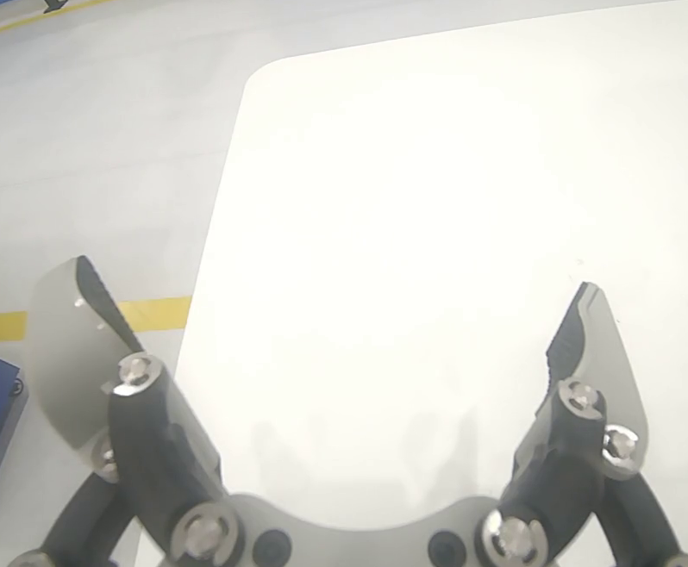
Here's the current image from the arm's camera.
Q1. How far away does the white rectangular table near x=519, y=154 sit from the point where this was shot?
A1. 0.359 m

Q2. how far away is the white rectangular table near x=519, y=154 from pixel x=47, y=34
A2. 3.645 m

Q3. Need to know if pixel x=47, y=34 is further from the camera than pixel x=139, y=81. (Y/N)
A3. Y

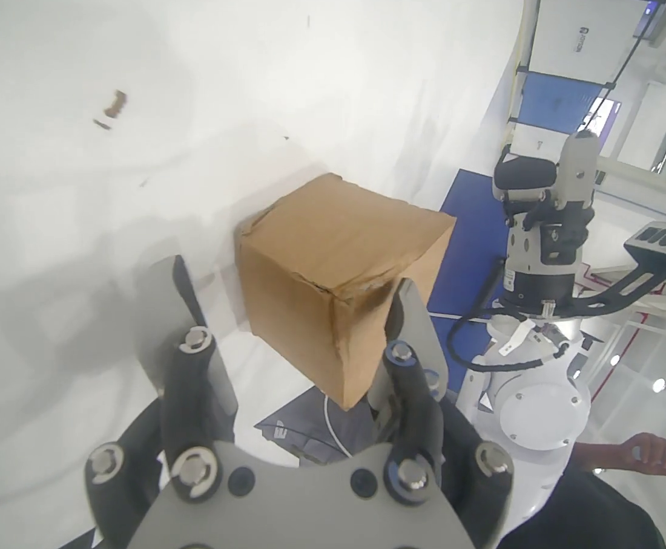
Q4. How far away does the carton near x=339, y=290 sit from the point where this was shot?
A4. 0.115 m

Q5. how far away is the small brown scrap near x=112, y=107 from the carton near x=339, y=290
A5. 0.094 m

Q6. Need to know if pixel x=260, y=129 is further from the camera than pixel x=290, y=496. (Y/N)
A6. Y

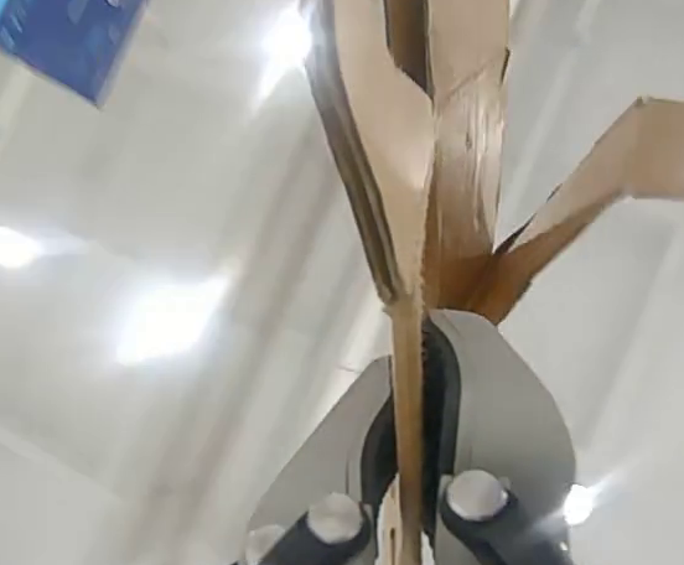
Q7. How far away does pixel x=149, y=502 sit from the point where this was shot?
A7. 4.282 m

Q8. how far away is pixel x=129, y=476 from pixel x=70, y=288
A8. 1.466 m

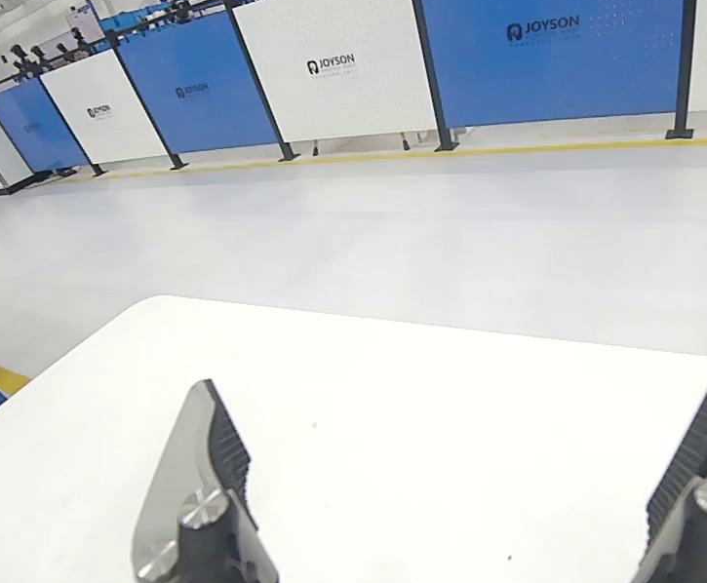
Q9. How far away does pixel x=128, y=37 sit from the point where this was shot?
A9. 4.723 m

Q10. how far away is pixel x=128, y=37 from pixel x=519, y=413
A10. 5.353 m

